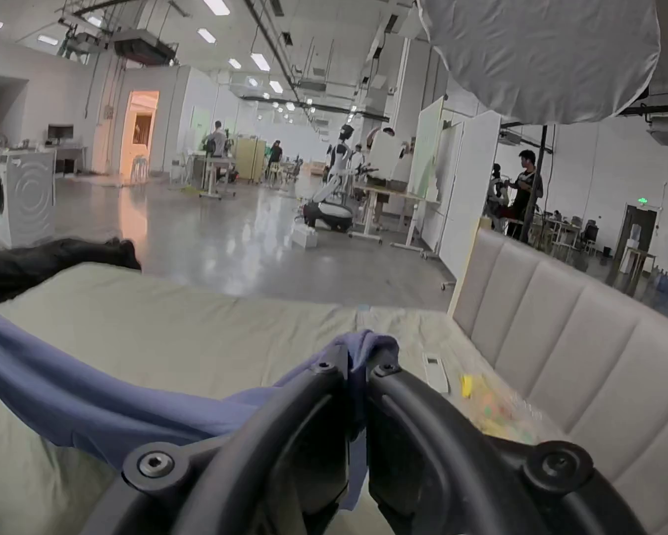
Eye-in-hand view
(1) Determine whether the surface at (308, 59) or the surface at (298, 11) is closer to the camera.
Solution: The surface at (298, 11).
(2) Given the surface at (261, 157) and the surface at (414, 189), return the one farther from the camera.
Solution: The surface at (261, 157).
(3) How far away from the viewer does the surface at (180, 92) sit?
Solution: 530 centimeters.
(4) The surface at (192, 15) — depth?
Solution: 441 centimeters.
(5) Depth to the surface at (197, 47), please.
Solution: 526 centimeters.
